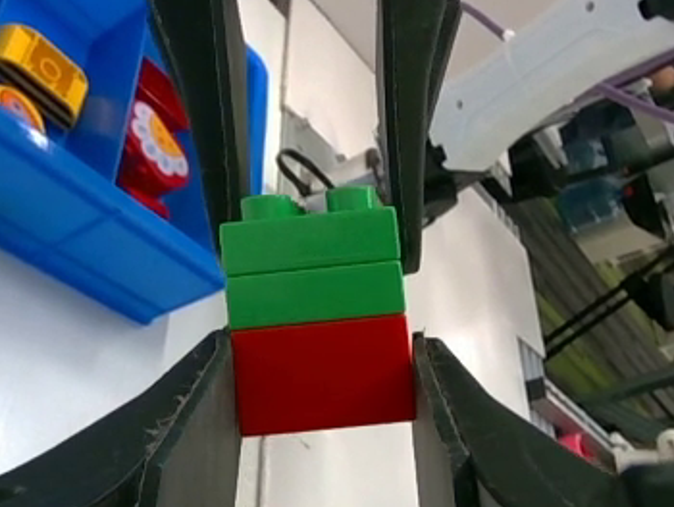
* **max dimension of the green brick at pixel x=343, y=293:** 3.2 cm
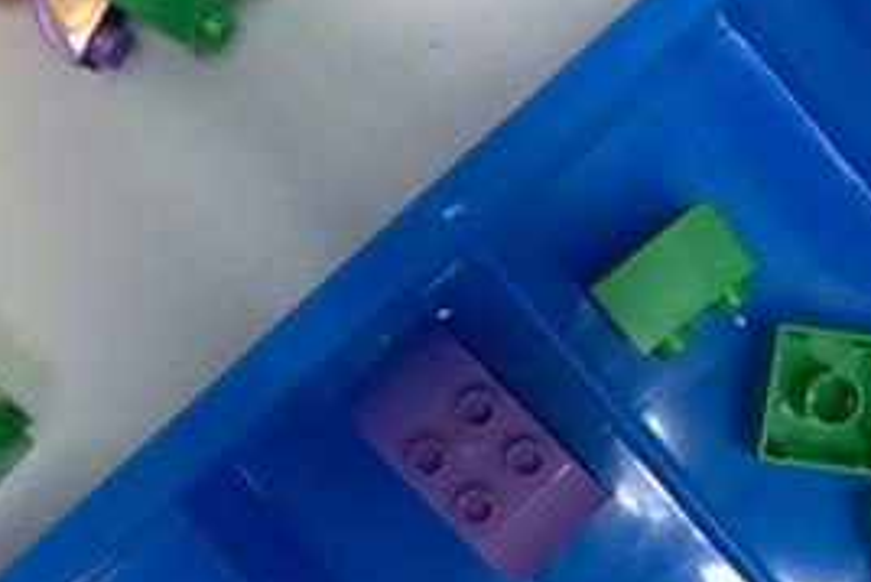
* **max dimension of the purple brick:** 5.8 cm
